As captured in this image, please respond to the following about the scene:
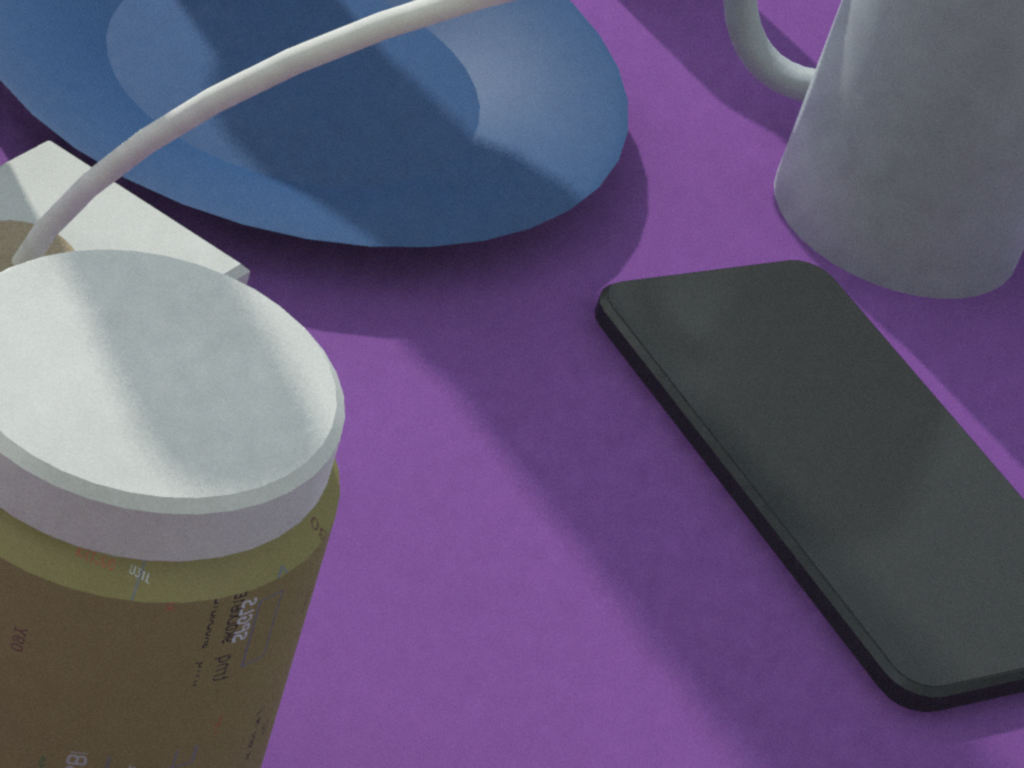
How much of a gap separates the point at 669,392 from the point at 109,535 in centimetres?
28.7

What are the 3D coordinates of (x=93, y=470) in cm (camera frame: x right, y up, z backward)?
(-7.2, -1.5, -52.8)

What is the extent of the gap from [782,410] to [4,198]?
0.206 meters

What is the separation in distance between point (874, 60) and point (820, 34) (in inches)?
5.26

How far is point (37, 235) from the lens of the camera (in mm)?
706

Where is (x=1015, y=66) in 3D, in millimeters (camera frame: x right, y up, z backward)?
(134, 85, -824)

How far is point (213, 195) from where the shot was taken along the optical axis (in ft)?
2.616

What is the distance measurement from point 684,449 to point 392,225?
9.7cm

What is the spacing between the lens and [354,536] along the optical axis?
72.9 cm

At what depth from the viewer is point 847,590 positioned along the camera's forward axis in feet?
2.453

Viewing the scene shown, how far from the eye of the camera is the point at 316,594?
710mm

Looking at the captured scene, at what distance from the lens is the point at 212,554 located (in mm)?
538

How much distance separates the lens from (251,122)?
845 millimetres

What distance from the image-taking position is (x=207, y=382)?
0.555 metres

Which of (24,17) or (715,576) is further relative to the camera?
(24,17)

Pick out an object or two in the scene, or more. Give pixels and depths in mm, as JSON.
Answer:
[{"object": "phone", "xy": [841, 469], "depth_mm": 785}]

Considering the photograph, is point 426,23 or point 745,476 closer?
point 426,23

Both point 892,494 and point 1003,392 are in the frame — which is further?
point 1003,392
